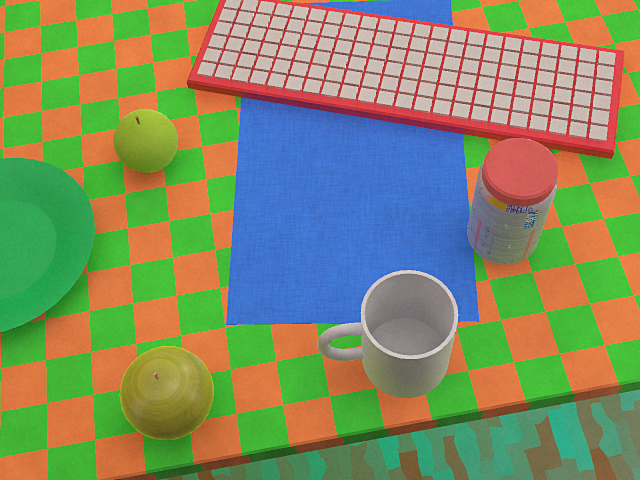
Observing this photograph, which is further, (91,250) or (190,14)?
(190,14)

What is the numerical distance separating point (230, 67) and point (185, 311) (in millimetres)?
271

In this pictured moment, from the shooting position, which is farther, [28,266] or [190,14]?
[190,14]

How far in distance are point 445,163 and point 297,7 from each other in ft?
0.81

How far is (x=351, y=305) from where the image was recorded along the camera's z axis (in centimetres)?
76.5

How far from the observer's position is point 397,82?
0.86m

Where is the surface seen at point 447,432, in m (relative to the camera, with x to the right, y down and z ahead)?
(0.206, 0.311, 1.376)

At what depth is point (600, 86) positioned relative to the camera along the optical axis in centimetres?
84.8

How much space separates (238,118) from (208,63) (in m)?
0.07

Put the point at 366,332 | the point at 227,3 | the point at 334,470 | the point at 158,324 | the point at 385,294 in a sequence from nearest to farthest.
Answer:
the point at 366,332
the point at 385,294
the point at 158,324
the point at 227,3
the point at 334,470

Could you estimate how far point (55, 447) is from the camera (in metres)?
0.72

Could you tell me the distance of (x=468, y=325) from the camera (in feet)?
2.46

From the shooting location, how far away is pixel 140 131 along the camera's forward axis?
2.631 ft

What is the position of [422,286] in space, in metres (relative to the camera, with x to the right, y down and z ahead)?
(0.083, 0.038, 0.690)

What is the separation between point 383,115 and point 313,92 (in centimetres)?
7.5

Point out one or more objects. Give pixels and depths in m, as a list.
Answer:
- mug (402, 328): 0.747 m
- keyboard (414, 73): 0.868 m

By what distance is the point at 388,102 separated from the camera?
0.85 meters

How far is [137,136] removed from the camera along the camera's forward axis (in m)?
0.80
